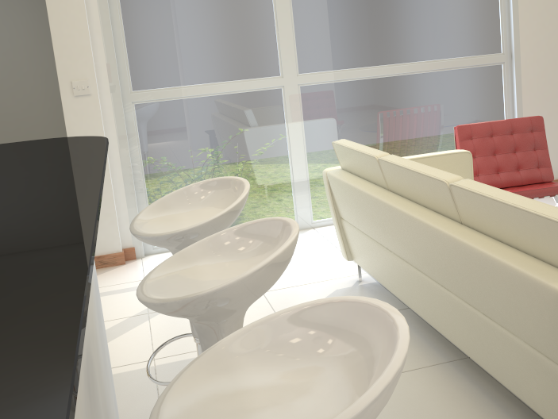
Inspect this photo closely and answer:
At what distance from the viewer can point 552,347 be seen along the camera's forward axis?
212 cm

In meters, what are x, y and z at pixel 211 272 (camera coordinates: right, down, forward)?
(-0.18, 0.17, 1.97)

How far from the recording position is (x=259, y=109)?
18.3 ft

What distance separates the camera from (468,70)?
232 inches

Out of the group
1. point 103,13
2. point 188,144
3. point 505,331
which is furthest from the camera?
point 188,144

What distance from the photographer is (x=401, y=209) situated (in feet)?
10.1

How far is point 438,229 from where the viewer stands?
2.71 metres

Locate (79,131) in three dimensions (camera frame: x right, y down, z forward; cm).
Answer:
(-144, -57, 517)

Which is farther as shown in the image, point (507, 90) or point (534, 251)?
point (507, 90)

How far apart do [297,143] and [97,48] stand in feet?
5.54

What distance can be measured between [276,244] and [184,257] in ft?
0.93

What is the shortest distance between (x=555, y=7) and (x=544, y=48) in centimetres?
36

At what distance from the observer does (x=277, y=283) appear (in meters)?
4.58

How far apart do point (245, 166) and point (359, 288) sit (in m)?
1.75

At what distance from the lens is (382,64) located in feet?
18.8

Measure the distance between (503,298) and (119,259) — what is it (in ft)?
11.9

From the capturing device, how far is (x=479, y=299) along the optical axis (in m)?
2.56

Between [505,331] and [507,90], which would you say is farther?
[507,90]

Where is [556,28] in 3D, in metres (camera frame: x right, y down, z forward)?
(2.43, -1.59, 5.94)

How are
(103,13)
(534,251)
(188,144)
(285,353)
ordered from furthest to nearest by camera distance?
(188,144) → (103,13) → (534,251) → (285,353)

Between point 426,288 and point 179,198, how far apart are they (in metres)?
1.17

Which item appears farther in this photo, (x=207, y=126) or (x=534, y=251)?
(x=207, y=126)

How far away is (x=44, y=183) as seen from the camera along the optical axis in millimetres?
1721
